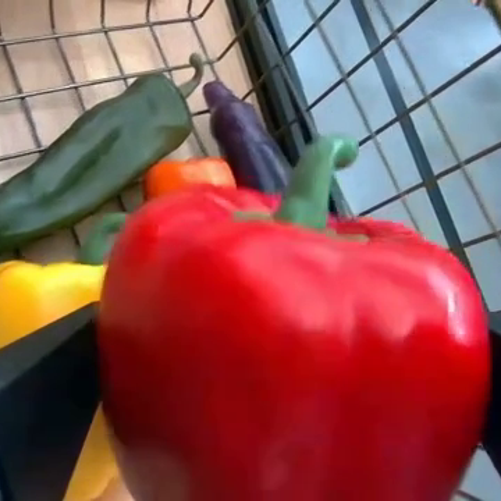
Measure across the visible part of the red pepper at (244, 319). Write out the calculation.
Actual size ≈ 7.3 cm
Opposite edges: (99, 319), (486, 319)
Size in pixels = 486 - 99 = 387 px
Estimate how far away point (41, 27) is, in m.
0.23
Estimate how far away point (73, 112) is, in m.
0.23
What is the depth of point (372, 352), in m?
0.08
